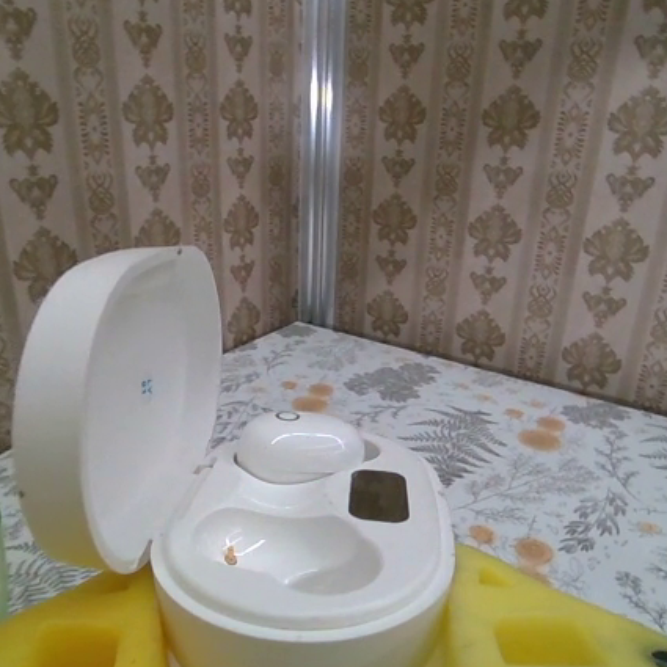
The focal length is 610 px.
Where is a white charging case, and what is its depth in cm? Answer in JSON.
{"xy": [303, 600], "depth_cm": 6.6}
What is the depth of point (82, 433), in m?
0.060
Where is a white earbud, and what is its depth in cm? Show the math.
Pixel: (286, 446)
Endpoints: (237, 447), (363, 447)
Apparent size = 363 - 237 = 126 px
Real size ≈ 2.0 cm
Distance = focal length · real size / apparent size = 610 · 2.0 / 126 = 9.7 cm
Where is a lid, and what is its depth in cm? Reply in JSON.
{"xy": [115, 402], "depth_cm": 8.1}
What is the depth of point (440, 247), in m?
0.812
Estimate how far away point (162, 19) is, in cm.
62.0
